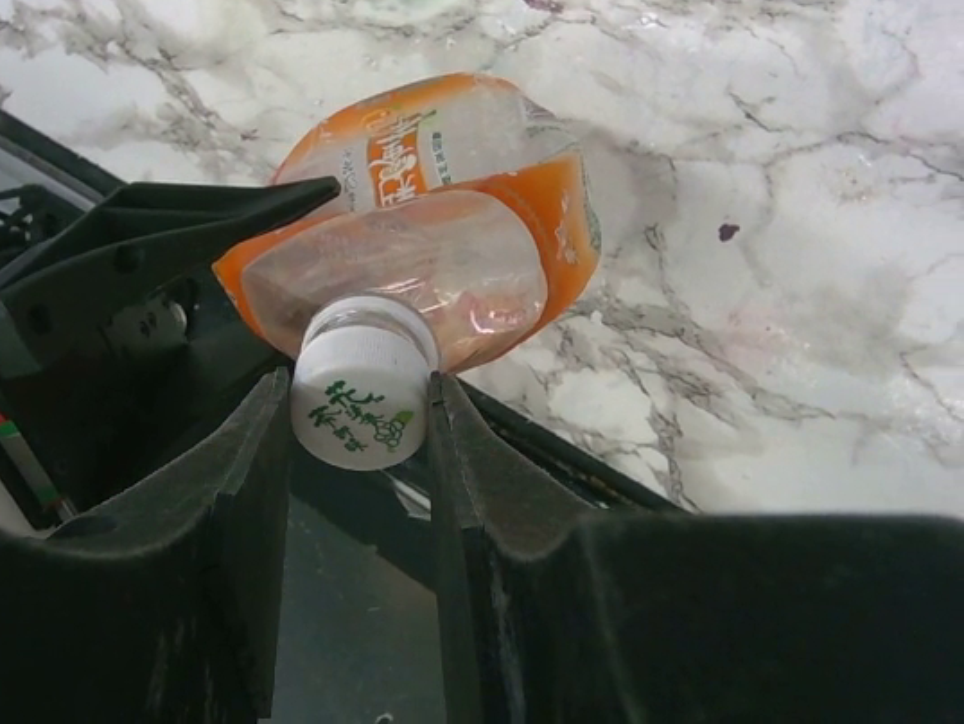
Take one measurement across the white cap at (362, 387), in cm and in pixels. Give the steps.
Physical size ~ 3.9 cm
Edge pixels: (347, 468), (379, 297)
Size in pixels = sqrt((379 - 347)**2 + (468 - 297)**2) = 174 px
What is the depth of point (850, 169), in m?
0.30
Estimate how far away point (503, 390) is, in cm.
40.8
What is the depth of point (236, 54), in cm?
45.1
